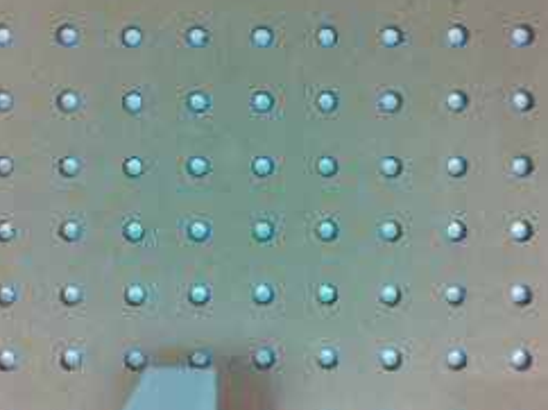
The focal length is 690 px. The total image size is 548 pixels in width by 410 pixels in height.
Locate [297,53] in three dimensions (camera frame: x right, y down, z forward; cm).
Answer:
(0.9, -5.9, 27.2)

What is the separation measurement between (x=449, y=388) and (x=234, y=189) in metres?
0.115

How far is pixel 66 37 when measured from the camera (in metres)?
0.270

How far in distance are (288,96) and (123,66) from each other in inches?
2.57

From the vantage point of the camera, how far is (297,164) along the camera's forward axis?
0.272 m

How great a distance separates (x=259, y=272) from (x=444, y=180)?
8.1cm

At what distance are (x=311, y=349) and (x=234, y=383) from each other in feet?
0.109

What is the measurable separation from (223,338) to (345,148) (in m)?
0.089

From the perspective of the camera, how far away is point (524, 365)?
27.8 cm

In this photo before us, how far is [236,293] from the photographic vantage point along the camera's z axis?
27.3 cm

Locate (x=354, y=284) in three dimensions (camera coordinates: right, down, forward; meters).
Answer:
(0.032, 0.031, 0.274)

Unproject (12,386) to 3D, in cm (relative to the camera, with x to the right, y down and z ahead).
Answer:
(-10.2, 7.1, 27.0)

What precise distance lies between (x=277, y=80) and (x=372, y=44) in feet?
0.129

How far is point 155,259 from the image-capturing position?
0.271 m

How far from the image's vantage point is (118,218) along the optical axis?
270 mm

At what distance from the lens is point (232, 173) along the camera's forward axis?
0.272 meters

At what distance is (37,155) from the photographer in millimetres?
269

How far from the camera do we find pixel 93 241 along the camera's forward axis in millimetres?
270
